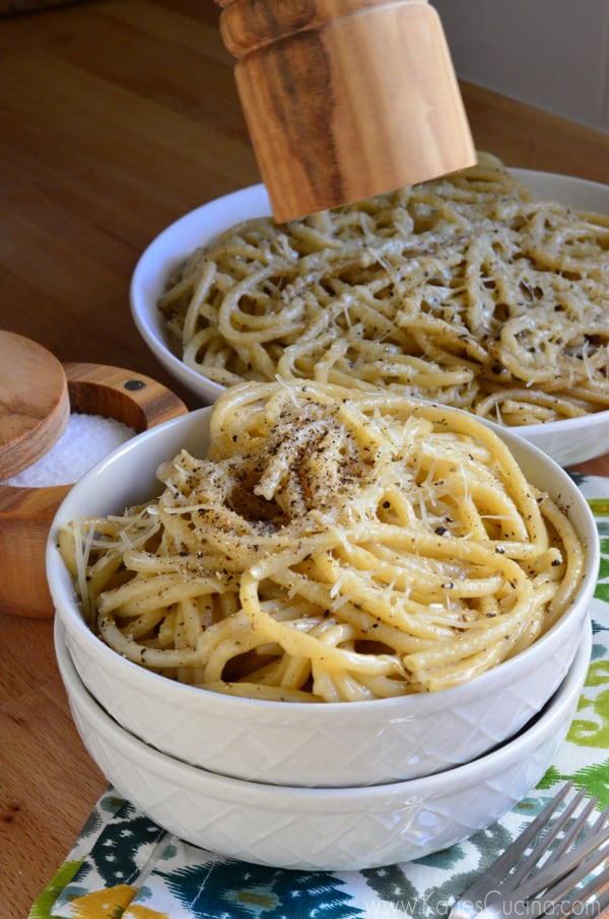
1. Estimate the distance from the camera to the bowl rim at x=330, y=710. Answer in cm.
47.5 cm
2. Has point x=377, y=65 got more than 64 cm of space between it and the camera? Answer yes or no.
no
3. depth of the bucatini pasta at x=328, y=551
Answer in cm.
52.0 cm
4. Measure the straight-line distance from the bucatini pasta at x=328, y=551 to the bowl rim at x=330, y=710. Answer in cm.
6.1 cm
